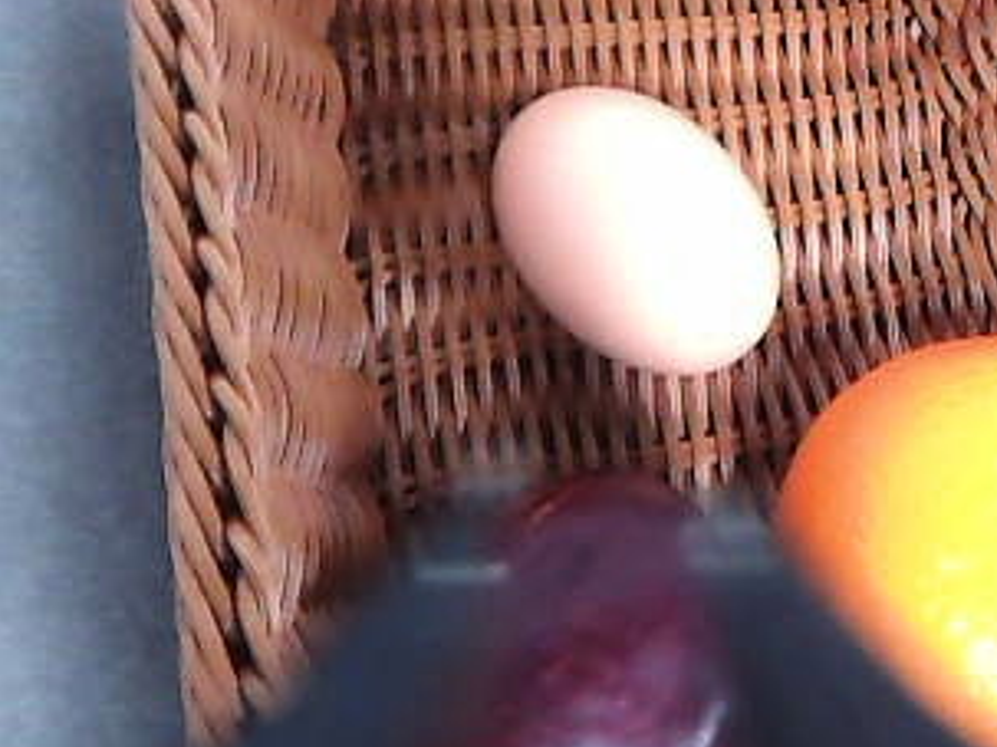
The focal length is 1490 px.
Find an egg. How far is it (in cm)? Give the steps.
Position in the image: (633, 225)
Edges: (520, 114), (751, 344)
Size in the image = √((751 − 520)² + (344 − 114)²) = 326 px
True size ≈ 5.9 cm
Depth = focal length × true size ÷ size in the image = 1490 × 5.9 ÷ 326 = 27.0 cm
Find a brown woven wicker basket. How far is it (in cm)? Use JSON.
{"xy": [992, 126], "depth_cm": 31.5}
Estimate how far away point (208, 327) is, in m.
0.224
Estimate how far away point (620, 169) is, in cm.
26.3
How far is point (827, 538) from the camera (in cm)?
24.2
